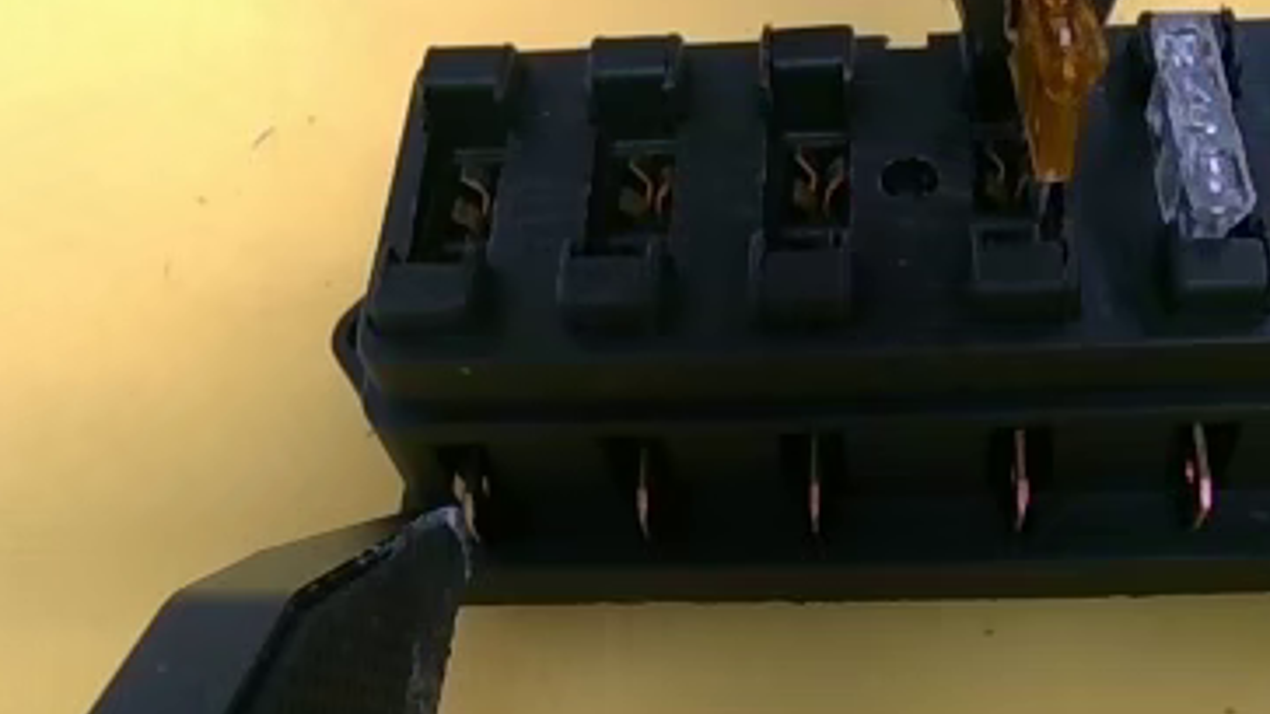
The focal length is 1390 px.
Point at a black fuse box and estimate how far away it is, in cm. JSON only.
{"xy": [725, 323], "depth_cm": 11.0}
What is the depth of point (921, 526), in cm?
11.9
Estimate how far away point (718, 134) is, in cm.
12.0
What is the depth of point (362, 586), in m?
0.083
